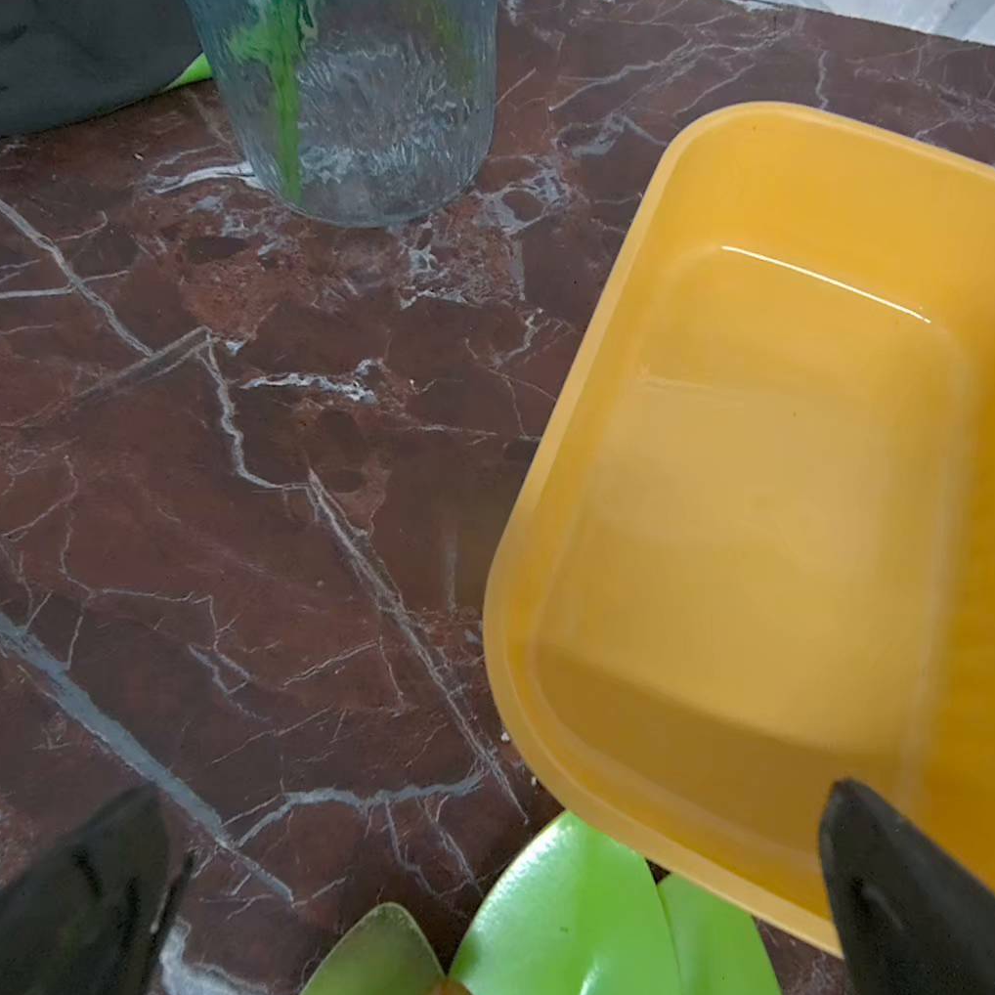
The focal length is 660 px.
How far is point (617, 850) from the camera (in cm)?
19.5
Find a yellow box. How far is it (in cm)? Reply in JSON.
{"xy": [823, 491], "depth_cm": 25.7}
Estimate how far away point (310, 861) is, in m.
0.208
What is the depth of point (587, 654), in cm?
23.1
